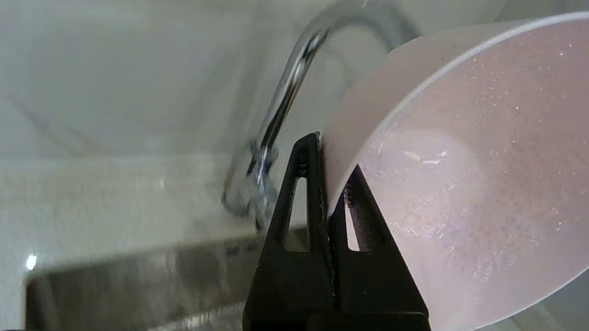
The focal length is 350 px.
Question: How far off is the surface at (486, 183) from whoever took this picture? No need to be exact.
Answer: Looks like 18 cm.

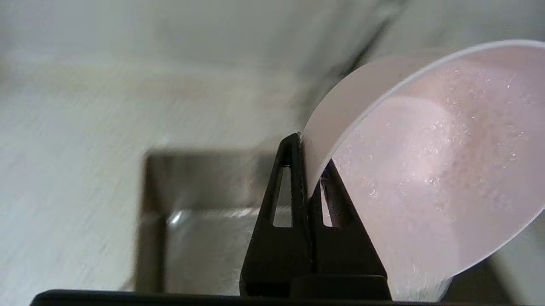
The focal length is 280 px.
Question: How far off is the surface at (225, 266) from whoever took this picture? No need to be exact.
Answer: Looks like 51 cm.

